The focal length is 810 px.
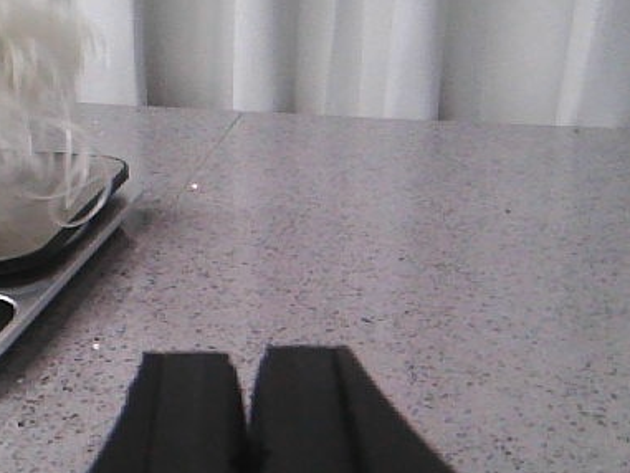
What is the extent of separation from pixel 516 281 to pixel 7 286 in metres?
0.247

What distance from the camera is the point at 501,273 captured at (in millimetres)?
433

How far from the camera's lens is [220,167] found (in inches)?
22.79

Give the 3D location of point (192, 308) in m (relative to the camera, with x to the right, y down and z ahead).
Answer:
(-0.057, 0.034, 0.379)

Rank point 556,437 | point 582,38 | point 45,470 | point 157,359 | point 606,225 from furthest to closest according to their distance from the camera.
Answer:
1. point 582,38
2. point 606,225
3. point 556,437
4. point 45,470
5. point 157,359

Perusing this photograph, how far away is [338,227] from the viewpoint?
0.481 m

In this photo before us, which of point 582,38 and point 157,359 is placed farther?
point 582,38

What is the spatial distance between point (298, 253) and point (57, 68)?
16.0 centimetres

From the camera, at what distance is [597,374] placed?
0.347 metres

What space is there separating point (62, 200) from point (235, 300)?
0.335 ft

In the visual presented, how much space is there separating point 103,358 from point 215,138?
34.3 centimetres

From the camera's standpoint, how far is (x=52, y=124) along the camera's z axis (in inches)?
15.48

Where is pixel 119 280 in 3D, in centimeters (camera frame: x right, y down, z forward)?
(-9.7, 2.2, 40.1)

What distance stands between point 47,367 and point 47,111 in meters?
0.128

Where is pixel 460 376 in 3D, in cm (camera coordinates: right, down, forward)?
(5.8, 5.6, 34.0)

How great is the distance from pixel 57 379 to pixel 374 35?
481 mm

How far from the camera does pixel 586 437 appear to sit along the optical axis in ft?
1.007

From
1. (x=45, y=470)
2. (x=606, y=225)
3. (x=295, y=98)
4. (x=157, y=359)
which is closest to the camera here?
(x=157, y=359)

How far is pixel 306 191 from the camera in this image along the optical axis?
0.541m

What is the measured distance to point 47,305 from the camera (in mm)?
371

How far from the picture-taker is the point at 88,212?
396mm

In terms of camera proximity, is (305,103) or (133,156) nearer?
(133,156)
